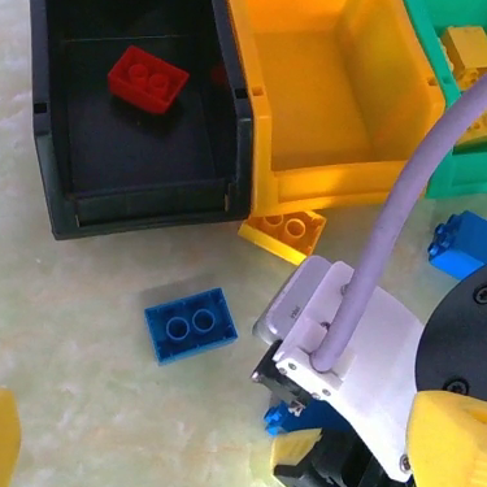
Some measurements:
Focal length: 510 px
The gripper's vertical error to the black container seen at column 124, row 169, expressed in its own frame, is 65 millimeters down.
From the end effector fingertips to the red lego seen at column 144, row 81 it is 296 millimeters.
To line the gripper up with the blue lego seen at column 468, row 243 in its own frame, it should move 165 millimeters right and 99 millimeters down.
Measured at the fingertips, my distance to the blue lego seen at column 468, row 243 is 290 millimeters.
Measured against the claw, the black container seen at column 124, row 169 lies left.
